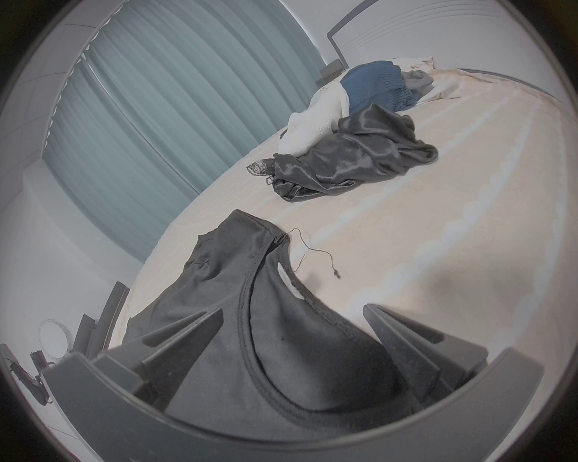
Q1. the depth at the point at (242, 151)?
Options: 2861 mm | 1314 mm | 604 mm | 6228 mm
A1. 1314 mm

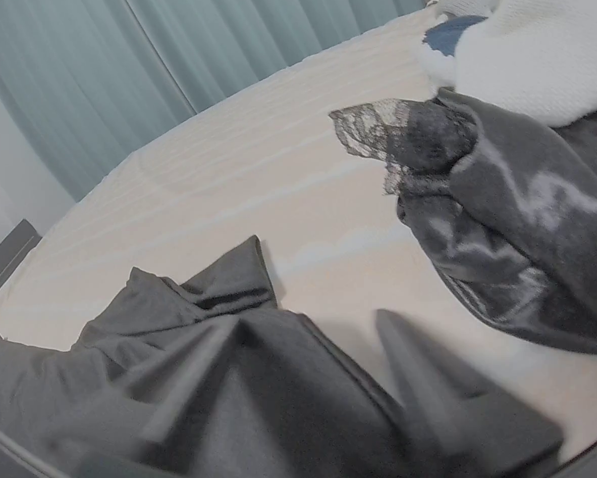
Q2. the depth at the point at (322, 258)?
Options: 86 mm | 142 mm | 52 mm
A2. 142 mm

